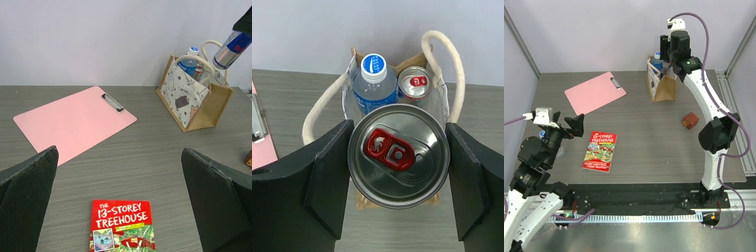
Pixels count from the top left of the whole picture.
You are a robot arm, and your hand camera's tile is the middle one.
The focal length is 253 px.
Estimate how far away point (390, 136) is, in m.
0.121
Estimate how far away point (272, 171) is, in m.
0.073
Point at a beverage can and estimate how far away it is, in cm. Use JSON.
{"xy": [398, 165], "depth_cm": 12.0}
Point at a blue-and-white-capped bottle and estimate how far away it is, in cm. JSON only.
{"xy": [373, 80], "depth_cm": 30.3}
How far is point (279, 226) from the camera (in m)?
0.063
